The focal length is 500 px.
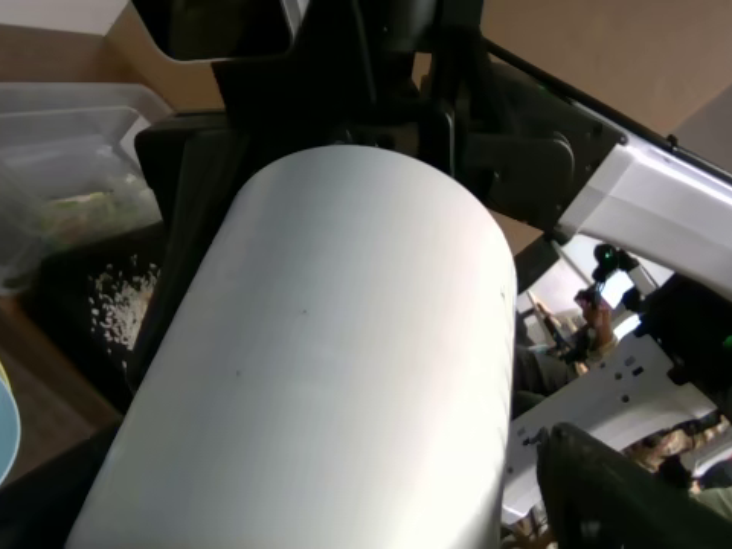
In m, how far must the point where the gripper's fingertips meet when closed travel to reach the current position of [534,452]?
0.35

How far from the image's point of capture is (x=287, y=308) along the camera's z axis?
0.07m

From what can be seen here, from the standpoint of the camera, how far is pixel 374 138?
14.1 cm

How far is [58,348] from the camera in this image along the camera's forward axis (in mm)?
402

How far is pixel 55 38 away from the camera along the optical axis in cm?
73.6

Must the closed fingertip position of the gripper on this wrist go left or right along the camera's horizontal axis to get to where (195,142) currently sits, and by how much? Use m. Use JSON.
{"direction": "left", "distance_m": 0.039}

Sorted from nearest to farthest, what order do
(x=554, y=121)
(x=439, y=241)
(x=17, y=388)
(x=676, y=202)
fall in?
(x=439, y=241) → (x=554, y=121) → (x=676, y=202) → (x=17, y=388)

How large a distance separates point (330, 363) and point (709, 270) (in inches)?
12.16

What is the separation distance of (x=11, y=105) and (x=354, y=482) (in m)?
0.52

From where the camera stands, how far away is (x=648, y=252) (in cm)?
28.5

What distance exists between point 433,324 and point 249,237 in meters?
0.04

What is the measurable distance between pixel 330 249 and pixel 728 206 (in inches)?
10.90

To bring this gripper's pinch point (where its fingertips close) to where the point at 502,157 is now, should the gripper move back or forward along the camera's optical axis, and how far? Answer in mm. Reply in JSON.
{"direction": "forward", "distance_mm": 113}

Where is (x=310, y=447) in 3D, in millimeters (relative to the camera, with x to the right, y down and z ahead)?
(-7, 21, 61)

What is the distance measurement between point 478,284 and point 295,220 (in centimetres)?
3.4

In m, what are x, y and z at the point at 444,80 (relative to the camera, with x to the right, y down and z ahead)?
(0.031, -0.078, 0.201)

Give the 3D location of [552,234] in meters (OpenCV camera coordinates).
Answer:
(0.096, -0.021, 0.260)

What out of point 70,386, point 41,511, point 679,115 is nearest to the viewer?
point 41,511

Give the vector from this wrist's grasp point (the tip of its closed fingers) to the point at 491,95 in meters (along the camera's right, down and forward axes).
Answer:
(0.056, -0.105, 0.104)

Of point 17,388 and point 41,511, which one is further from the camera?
point 17,388

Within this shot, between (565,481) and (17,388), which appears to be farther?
(17,388)

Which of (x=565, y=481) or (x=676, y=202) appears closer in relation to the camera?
(x=565, y=481)

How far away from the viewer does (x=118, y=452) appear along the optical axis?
67 millimetres

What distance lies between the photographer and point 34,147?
0.52 m

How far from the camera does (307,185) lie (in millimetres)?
91

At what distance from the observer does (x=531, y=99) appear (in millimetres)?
221

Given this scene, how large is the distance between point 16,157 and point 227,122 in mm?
499
